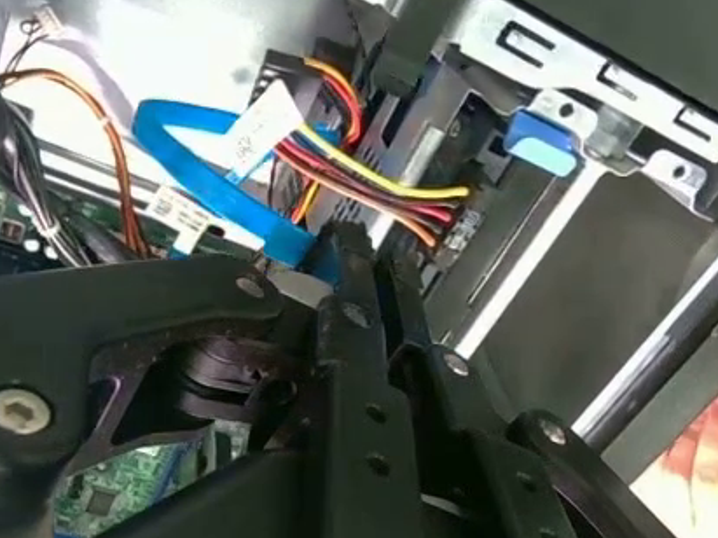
[request] Tell me the distance from the viewpoint to pixel column 243, row 215. In cm, please. No need to be exact. Number only.
[reply] 16
[request] What's the z-distance of pixel column 311, row 530 from the camera, in cm? No need to be exact. Number only.
[reply] 7
[request] Please compare pixel column 308, row 191 and pixel column 407, row 37 and say which is nearer to the camera.
[reply] pixel column 407, row 37
[request] In this picture, how far from the camera is pixel column 524, row 247, in cm? No need to be exact. Number only.
[reply] 19
[request] Camera distance of pixel column 430, row 259, in cm? No need to be exact. Number only.
[reply] 18
[request] What distance separates pixel column 200, row 357 from the camera, in cm? No need to be exact. Number only.
[reply] 11
